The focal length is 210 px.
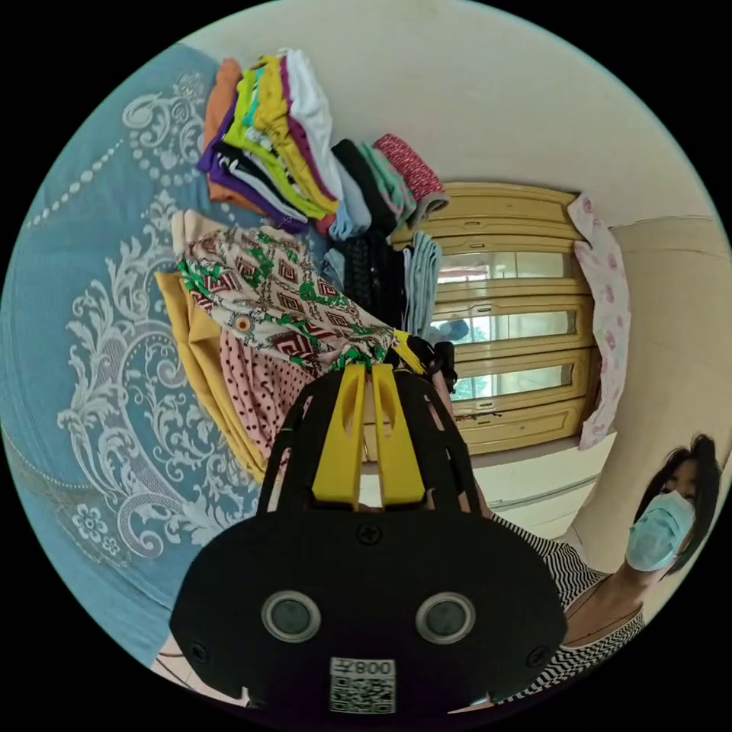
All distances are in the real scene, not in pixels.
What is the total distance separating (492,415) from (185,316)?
1672 mm

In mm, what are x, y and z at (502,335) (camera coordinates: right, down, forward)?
(858, -231, 1197)

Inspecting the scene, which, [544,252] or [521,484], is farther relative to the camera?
[521,484]

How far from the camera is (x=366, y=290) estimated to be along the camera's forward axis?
0.636m

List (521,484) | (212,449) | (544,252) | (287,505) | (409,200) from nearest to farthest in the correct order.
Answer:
(287,505) → (212,449) → (409,200) → (544,252) → (521,484)

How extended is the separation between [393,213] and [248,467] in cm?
83.1

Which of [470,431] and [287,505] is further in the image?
[470,431]

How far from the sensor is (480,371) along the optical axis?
1.298 metres

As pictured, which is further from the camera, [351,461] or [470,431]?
[470,431]

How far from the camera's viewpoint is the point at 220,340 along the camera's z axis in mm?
242

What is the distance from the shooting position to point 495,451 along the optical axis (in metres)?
1.445

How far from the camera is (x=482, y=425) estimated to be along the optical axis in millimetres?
1409

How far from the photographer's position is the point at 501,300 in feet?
3.687

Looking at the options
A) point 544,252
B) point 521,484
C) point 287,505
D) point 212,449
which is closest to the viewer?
point 287,505

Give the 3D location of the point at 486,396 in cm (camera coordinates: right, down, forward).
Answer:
(82.1, 17.1, 134.5)

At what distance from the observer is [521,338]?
3.840 ft

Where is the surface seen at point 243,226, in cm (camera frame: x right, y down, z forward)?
(-25.7, -30.1, 33.9)

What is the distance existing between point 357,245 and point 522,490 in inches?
80.98

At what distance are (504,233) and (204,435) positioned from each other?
62.18 inches

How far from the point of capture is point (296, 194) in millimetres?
355

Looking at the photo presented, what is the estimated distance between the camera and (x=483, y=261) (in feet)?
3.503

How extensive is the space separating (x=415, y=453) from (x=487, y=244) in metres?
1.409

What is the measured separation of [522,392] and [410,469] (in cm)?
163.3
